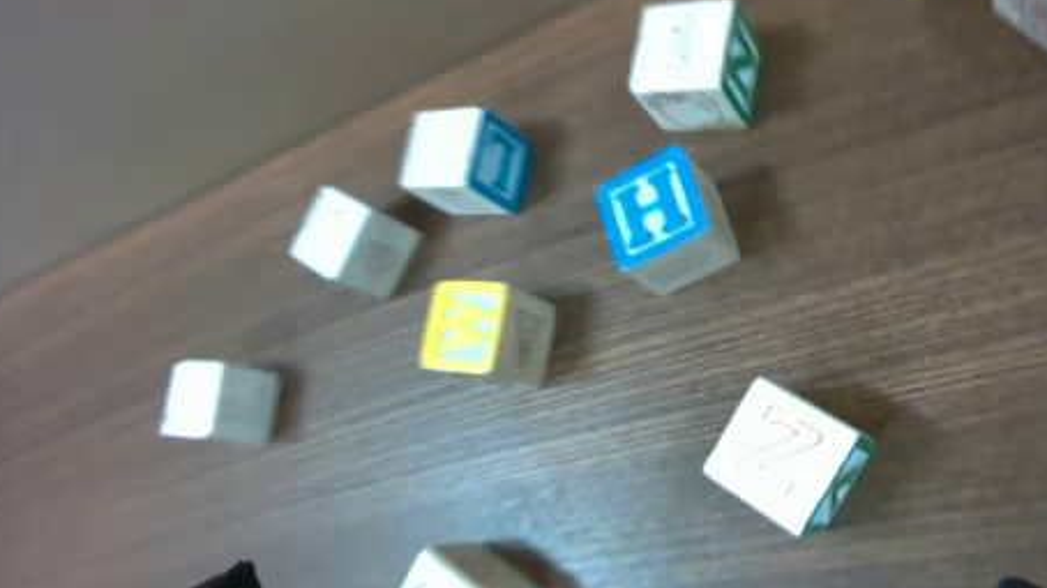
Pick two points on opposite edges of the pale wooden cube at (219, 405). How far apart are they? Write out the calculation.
True size ≈ 3.0 cm
Edge pixels: (216, 439), (224, 363)
Apparent size = √((224 − 216)² + (439 − 363)²) = 76 px
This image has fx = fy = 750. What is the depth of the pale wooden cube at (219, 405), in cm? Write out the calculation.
Distance from the camera = focal length × true size ÷ apparent size = 750 × 3.0 ÷ 76 = 29.6 cm
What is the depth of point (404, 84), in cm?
32.7
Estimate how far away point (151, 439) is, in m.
0.354
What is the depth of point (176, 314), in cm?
36.6
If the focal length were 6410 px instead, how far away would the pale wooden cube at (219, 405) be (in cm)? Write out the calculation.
Distance from the camera = focal length × true size ÷ apparent size = 6410 × 3.0 ÷ 76 = 253.0 cm
